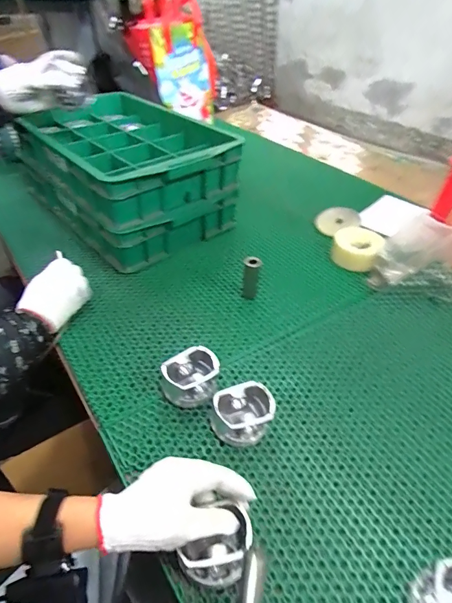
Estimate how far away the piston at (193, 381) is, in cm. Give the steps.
Edge pixels: (190, 347), (190, 409)
Actual size: about 8.8 cm
Apparent size = 409 - 347 = 62 px
Focal length: about 360 px
Depth = focal length * actual size / apparent size = 360 * 8.8 / 62 = 51.1 cm
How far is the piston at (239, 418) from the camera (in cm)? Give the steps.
Edge pixels: (210, 413), (275, 413)
Actual size: about 8.5 cm
Apparent size = 275 - 210 = 65 px
Depth = focal length * actual size / apparent size = 360 * 8.5 / 65 = 47.1 cm
